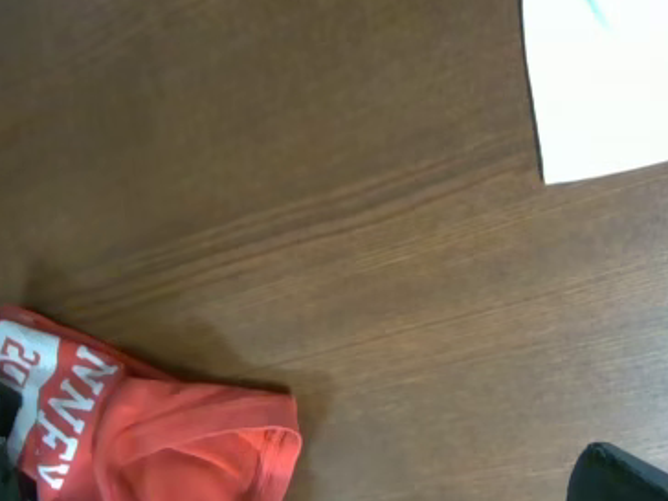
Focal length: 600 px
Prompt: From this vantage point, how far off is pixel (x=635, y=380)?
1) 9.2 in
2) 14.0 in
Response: 2

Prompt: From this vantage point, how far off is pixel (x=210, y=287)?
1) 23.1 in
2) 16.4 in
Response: 2

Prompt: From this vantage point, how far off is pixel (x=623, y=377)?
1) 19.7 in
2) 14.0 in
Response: 2

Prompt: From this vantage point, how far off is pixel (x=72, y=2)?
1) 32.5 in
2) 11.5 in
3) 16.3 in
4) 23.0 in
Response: 3

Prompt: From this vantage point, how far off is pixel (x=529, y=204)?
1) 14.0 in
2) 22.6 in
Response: 1

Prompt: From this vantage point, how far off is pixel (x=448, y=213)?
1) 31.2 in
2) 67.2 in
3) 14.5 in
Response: 3

